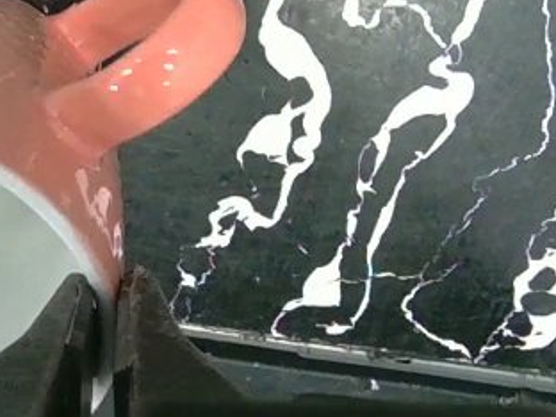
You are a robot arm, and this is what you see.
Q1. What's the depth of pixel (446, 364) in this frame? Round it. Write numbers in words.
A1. Thirty centimetres

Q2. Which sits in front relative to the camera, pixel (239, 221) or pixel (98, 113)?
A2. Pixel (98, 113)

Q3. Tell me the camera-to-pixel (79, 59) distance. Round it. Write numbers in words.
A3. Seventeen centimetres

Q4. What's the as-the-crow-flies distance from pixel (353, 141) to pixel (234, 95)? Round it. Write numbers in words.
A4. Four centimetres

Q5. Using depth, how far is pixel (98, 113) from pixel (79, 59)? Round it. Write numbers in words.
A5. Four centimetres

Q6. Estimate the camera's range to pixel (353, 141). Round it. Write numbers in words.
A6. Twenty-four centimetres

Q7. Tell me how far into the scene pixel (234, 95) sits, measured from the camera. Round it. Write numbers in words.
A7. Twenty-three centimetres

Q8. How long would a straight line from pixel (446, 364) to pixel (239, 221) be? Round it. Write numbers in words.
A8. Ten centimetres

